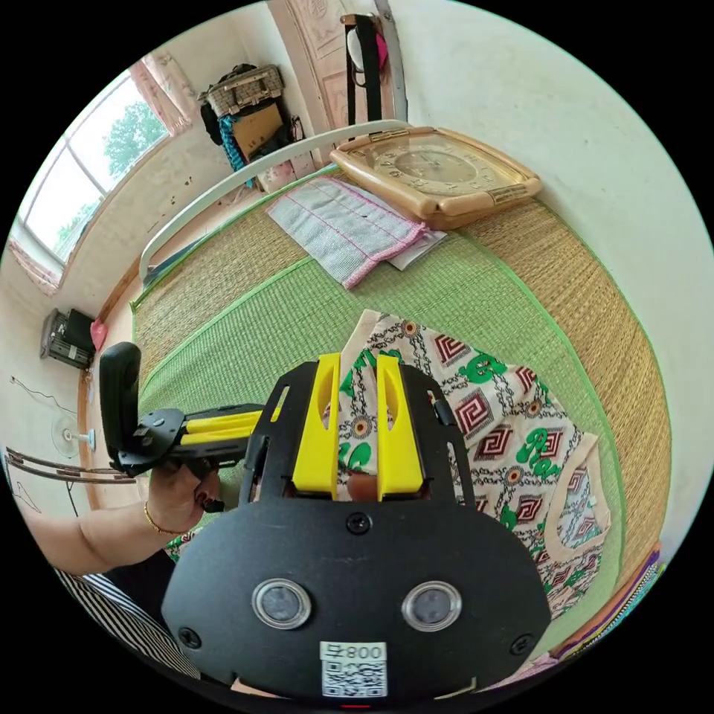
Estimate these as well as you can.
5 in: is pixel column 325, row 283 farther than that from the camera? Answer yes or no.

yes

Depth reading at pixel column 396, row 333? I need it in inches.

The camera is 8.1 in from pixel column 396, row 333.

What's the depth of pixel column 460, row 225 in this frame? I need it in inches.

That's 9.0 in.

